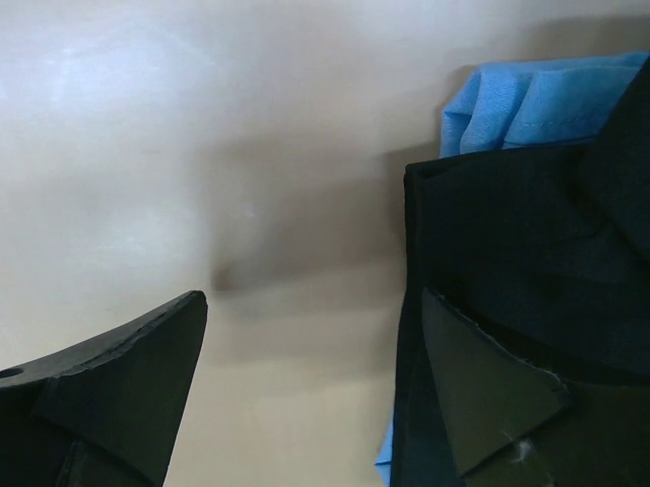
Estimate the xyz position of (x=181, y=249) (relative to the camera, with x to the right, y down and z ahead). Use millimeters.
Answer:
(-55, 1, 152)

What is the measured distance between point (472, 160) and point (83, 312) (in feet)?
0.52

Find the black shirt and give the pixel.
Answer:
(508, 224)

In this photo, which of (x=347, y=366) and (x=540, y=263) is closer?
(x=540, y=263)

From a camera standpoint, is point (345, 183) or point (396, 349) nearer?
point (345, 183)

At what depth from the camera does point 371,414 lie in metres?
0.20

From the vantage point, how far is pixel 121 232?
5.83 inches

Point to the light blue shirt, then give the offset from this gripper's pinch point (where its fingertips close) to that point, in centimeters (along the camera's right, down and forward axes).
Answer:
[538, 101], offset (6.6, -6.1, -3.5)

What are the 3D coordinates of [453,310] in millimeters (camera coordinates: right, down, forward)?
(36, 19, 115)

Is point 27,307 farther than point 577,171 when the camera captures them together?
Yes

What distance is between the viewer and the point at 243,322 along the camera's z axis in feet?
0.55

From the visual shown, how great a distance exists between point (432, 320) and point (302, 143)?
0.07 m

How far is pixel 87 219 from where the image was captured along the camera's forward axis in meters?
0.14

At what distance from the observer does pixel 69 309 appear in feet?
0.53

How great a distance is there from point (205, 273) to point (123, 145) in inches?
2.14

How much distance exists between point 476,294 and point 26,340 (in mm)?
180

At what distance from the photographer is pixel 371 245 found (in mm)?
156

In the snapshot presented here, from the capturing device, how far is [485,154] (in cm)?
12.3

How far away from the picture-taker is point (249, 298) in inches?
6.44
